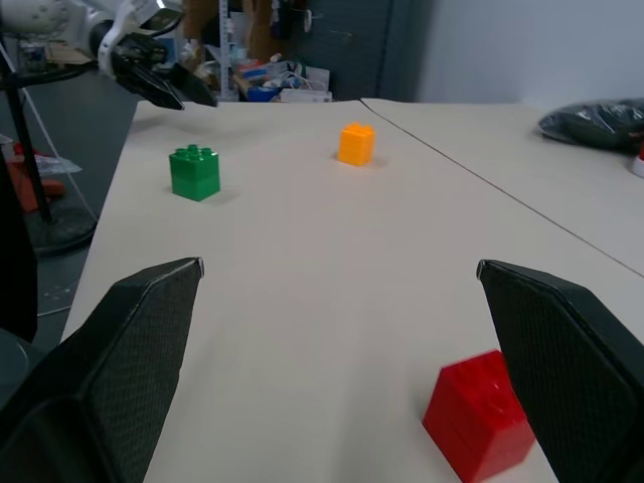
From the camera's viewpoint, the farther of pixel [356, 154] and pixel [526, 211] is pixel [356, 154].
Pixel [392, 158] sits 484 millimetres from the camera.
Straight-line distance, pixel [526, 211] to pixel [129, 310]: 388 millimetres.
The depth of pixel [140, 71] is 433 millimetres.
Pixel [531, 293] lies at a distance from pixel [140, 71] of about 468 millimetres.
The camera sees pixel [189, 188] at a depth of 345 millimetres.
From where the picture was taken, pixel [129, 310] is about 67 millimetres away.
